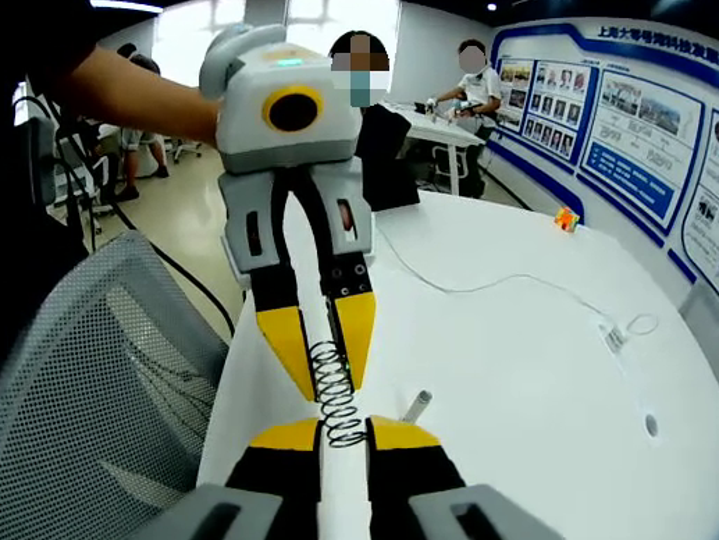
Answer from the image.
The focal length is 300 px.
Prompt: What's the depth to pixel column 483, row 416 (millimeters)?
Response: About 260 millimeters.

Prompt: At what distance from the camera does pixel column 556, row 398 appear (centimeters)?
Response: About 27.8 centimeters.

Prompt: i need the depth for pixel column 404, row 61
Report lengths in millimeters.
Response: About 3567 millimeters.

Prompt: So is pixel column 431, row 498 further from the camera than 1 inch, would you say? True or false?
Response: True.

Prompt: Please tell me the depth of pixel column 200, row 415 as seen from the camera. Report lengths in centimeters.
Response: About 25.3 centimeters.

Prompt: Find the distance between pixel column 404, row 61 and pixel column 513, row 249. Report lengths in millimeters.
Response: About 4311 millimeters.

